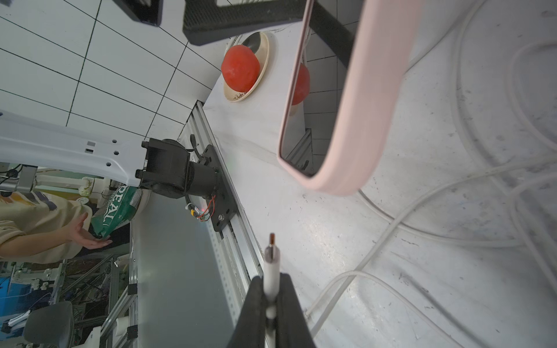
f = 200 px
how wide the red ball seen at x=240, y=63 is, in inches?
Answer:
2.9 in
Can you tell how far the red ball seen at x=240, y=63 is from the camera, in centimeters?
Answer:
38.2 cm
